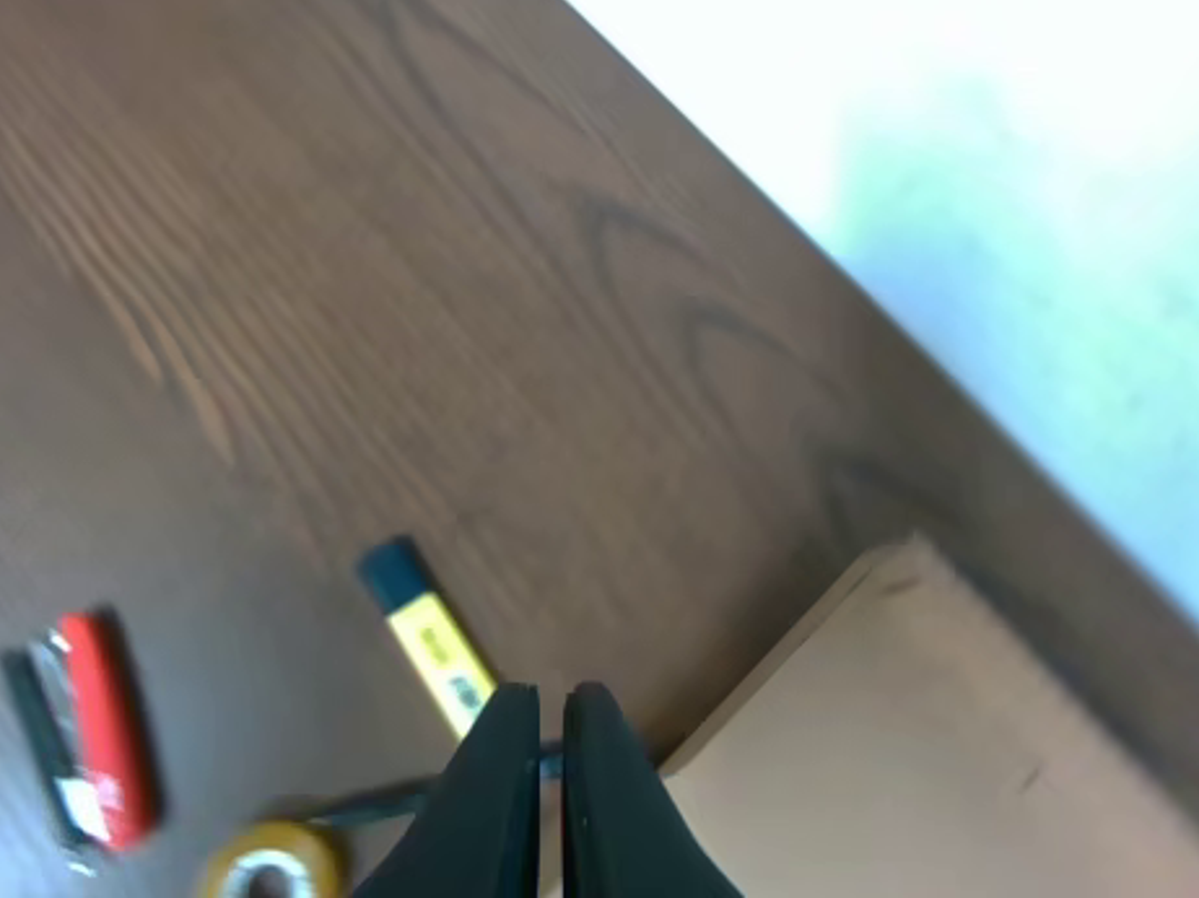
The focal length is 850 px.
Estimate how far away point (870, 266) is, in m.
0.511
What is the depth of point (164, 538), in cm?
41.0
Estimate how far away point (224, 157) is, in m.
0.481
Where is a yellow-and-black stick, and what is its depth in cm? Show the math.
Location: (429, 631)
Endpoints: (402, 651), (458, 617)
Size in pixels = √((458 - 402)² + (651 - 617)²) = 66 px
Real size ≈ 3.0 cm
Depth = focal length · real size / size in pixels = 850 · 3.0 / 66 = 38.6 cm
